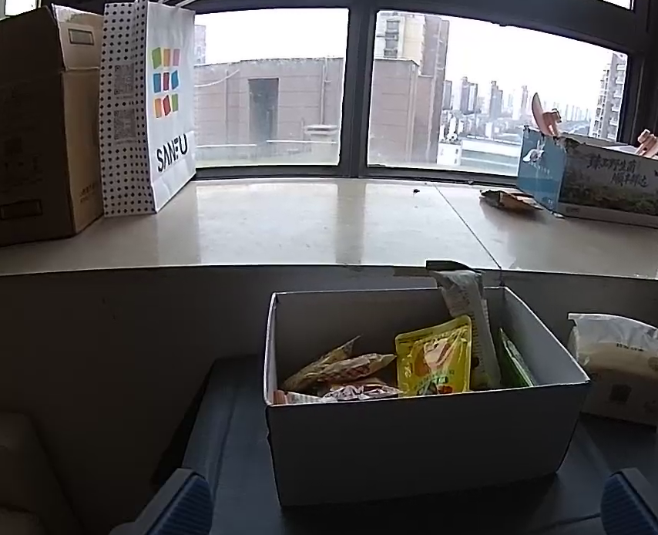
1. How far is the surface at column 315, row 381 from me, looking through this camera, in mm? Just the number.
487
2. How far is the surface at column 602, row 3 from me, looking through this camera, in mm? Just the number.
902
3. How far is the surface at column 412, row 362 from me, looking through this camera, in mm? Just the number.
493
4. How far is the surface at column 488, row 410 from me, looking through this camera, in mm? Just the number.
372
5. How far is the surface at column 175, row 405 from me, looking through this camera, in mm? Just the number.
671
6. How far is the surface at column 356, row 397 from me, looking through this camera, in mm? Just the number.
432
